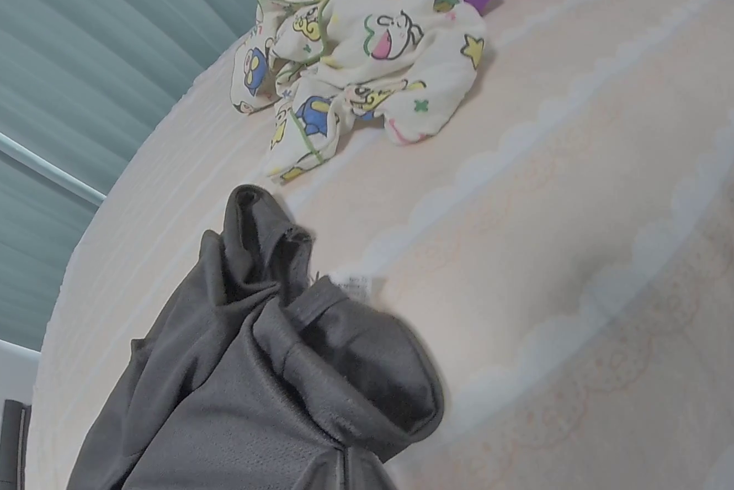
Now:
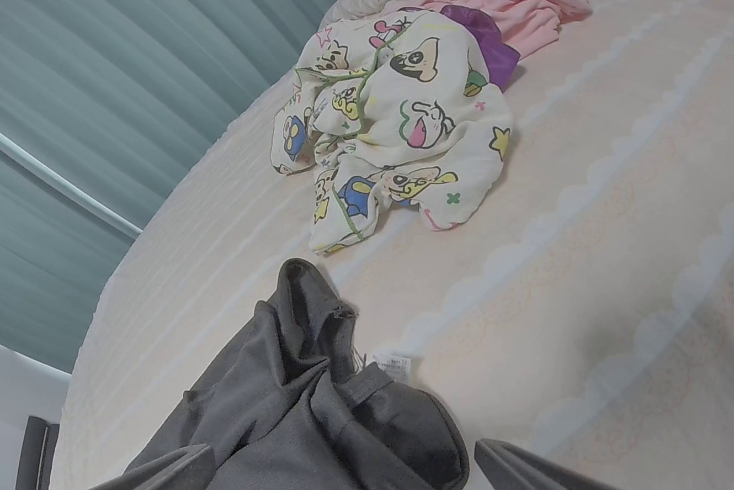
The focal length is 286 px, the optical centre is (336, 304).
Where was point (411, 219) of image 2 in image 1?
[376, 137]
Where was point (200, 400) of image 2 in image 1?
[148, 348]
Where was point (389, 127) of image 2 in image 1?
[353, 44]
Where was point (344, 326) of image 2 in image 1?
[300, 252]
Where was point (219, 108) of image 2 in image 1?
[186, 63]
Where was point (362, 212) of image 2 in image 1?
[322, 131]
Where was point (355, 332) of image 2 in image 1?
[311, 258]
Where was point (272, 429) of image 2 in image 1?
[215, 367]
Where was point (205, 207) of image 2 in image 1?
[167, 159]
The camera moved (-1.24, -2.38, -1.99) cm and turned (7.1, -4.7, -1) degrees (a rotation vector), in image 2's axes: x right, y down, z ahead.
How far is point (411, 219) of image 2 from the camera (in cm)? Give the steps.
In image 1: (376, 137)
Lens distortion: too large to triangulate
Estimated depth ≈ 19.1 cm
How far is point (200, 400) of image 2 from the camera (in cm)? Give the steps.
In image 1: (148, 348)
Lens distortion: too large to triangulate
Estimated depth ≈ 20.7 cm
